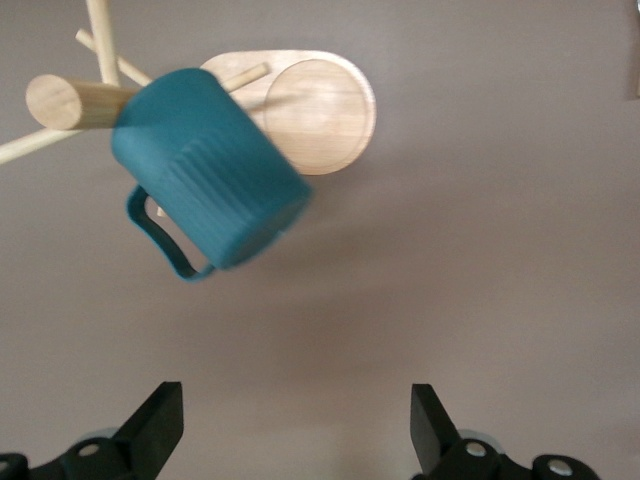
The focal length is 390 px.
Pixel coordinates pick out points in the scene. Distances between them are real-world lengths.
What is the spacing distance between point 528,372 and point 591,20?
46.2 cm

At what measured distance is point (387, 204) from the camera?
1.604ft

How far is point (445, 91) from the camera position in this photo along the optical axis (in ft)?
1.47

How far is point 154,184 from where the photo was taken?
0.701ft

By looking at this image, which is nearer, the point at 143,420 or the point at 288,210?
the point at 143,420

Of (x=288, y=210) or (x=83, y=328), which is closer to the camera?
(x=288, y=210)

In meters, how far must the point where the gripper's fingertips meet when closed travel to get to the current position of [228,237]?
0.09

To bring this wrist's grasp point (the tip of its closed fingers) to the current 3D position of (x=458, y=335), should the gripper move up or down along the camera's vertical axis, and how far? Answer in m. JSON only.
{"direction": "down", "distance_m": 0.067}

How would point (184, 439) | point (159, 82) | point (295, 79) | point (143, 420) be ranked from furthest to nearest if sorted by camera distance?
point (184, 439) → point (295, 79) → point (159, 82) → point (143, 420)

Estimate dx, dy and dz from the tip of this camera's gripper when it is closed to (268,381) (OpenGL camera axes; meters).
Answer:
(-0.070, -0.139, -0.404)

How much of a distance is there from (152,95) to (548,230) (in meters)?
0.49

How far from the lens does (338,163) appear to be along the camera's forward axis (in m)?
0.47

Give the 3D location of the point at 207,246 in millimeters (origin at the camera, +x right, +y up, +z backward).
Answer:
(-65, -1, -218)

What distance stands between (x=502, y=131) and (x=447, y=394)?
0.38 meters

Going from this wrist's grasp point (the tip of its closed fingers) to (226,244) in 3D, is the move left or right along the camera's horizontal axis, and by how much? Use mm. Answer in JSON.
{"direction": "left", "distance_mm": 43}

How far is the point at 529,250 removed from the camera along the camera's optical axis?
512mm

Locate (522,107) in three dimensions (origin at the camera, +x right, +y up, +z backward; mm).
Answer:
(236, 162, -456)

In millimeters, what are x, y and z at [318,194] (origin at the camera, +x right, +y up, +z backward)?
(-6, 62, -484)

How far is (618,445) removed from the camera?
619mm

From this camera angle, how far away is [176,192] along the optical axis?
210 mm

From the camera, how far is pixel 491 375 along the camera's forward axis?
22.51 inches

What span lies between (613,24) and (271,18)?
0.38m

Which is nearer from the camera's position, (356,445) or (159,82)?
(159,82)

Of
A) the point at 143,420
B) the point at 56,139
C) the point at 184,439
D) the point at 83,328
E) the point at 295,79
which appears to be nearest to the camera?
the point at 143,420

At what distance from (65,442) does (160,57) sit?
58.5 centimetres

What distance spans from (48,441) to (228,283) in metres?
0.40

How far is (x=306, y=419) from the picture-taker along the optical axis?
0.59 m
